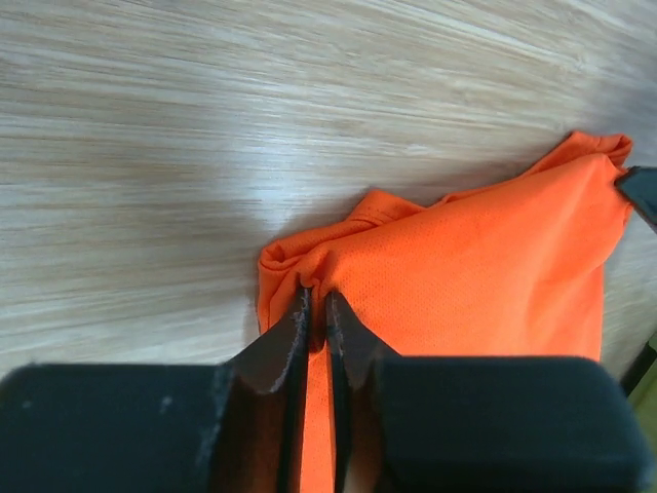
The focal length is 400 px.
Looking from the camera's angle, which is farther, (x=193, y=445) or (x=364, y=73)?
(x=364, y=73)

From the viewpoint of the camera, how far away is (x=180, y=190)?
121mm

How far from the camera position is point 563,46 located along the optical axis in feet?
0.595

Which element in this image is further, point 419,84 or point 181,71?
point 419,84

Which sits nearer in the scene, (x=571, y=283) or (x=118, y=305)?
(x=118, y=305)

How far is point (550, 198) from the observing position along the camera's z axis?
18.5 centimetres

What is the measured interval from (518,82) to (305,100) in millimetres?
106

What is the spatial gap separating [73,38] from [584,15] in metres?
0.204

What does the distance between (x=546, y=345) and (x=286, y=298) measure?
17.1cm

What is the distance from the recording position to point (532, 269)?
7.60 inches

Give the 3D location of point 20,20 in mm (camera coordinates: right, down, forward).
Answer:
(-69, -51, 89)

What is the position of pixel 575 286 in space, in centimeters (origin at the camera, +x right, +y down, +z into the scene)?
(13.5, 2.0, 21.8)

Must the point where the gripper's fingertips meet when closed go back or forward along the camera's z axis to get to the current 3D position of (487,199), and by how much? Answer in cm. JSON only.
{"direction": "forward", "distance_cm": 2.1}

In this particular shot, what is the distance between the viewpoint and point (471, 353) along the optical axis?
0.190 meters

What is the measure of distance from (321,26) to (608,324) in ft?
1.216

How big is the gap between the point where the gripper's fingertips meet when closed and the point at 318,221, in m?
0.029

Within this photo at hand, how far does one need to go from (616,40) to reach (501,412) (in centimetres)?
24.3

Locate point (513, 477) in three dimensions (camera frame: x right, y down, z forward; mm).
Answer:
(13, 16, 29)

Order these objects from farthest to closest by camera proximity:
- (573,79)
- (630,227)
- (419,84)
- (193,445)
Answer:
(630,227) → (573,79) → (419,84) → (193,445)

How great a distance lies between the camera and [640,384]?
1.450 feet

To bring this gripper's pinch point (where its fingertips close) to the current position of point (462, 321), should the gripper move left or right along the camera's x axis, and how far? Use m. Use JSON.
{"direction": "right", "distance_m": 0.062}

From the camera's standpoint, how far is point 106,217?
11.4cm

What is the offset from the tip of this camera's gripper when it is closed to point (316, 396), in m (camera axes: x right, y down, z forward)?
(-0.002, 0.039, 0.005)

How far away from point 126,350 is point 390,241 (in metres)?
0.098

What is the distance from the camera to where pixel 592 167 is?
195mm

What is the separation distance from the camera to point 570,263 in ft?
0.691

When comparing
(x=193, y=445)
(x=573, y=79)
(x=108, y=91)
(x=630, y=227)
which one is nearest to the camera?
(x=193, y=445)
